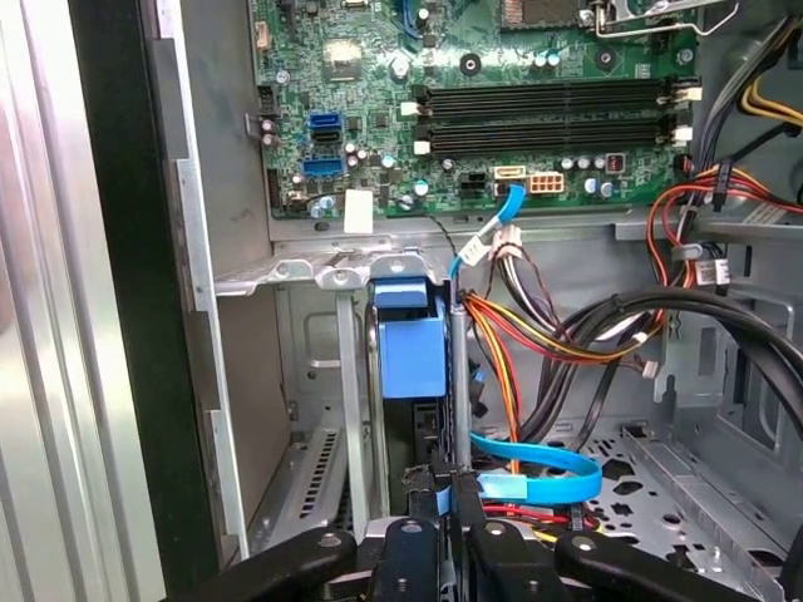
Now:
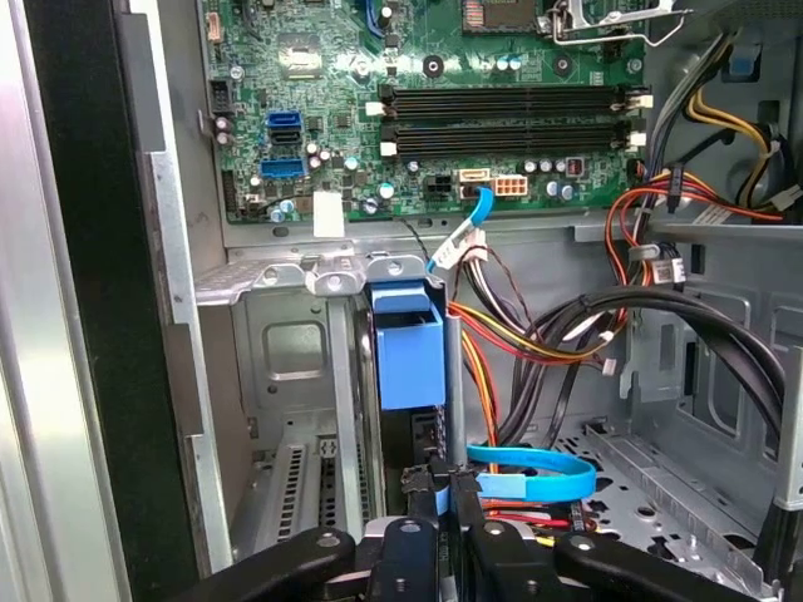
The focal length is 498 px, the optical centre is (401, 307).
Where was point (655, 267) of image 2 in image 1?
[699, 268]
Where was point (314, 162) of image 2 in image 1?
[351, 161]
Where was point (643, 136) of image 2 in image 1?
[689, 130]
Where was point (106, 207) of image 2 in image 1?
[137, 208]
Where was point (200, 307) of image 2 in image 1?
[218, 297]
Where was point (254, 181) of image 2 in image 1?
[295, 179]
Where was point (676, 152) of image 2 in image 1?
[730, 147]
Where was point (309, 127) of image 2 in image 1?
[349, 127]
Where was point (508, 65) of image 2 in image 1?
[547, 61]
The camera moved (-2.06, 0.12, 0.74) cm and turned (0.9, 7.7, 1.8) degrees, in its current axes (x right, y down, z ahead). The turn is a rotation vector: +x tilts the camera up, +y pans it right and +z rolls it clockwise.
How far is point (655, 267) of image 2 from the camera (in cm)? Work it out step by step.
Match in image 1: (699, 268)
Lens distortion: small
With the camera's turn undone = (699, 268) rotated by (-0.9, -7.7, -1.8) degrees = (613, 270)
Disparity in x = 613 - 655 = -42 px
Pixels from centre = 613 - 401 = 212 px
Depth = (focal length * move right - pixels from centre * move ahead) / disparity = (498 * (-2.06) - 212 * 0.74) / (-42) = (-1025.88 - 156.88) / (-42) = -1182.76 / (-42) = 28.2 cm
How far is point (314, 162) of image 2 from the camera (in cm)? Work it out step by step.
Match in image 1: (351, 161)
Lens distortion: small
With the camera's turn undone = (351, 161) rotated by (-0.9, -7.7, -1.8) degrees = (278, 169)
Disparity in x = 278 - 314 = -36 px
Pixels from centre = 278 - 401 = -123 px
Depth = (focal length * move right - pixels from centre * move ahead) / disparity = (498 * (-2.06) - (-123) * 0.74) / (-36) = (-1025.88 - (-91.02)) / (-36) = -934.86 / (-36) = 26.0 cm
